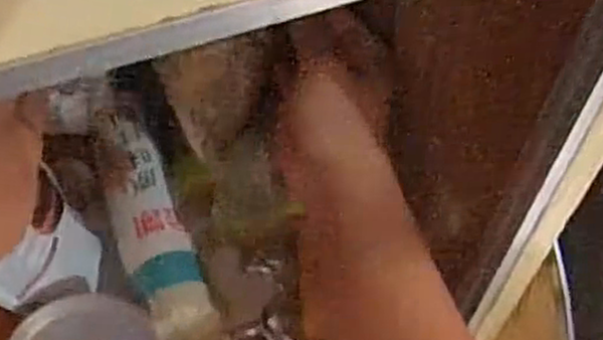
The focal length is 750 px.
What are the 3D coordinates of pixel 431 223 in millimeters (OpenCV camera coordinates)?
(71, 29, 405)

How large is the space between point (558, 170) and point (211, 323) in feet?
0.808

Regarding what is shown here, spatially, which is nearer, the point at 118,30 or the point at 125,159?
the point at 118,30

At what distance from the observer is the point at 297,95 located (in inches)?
17.31

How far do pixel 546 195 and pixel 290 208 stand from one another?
16.3cm

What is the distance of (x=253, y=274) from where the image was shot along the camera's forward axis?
476 millimetres

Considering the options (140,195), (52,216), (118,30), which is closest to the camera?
(118,30)

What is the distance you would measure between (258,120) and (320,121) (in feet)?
0.153

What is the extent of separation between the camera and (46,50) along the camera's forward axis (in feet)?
0.502

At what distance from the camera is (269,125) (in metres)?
0.457

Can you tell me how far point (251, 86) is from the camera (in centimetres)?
45.7

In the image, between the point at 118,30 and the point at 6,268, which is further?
the point at 6,268

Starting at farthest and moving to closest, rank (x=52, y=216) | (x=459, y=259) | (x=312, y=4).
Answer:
(x=52, y=216) > (x=459, y=259) > (x=312, y=4)

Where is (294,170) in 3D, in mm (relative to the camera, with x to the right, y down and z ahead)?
(-4, 0, 449)

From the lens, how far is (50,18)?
0.487ft

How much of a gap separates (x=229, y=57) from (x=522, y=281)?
217 millimetres

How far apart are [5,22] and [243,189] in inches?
13.03

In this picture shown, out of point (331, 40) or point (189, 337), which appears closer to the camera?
point (331, 40)

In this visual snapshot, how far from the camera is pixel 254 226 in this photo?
470 millimetres

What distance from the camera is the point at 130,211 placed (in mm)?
510

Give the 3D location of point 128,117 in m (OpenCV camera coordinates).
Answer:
(-0.126, -0.038, 0.547)

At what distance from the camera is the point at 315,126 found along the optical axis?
43.4 cm

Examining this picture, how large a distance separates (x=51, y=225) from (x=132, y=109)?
0.400ft
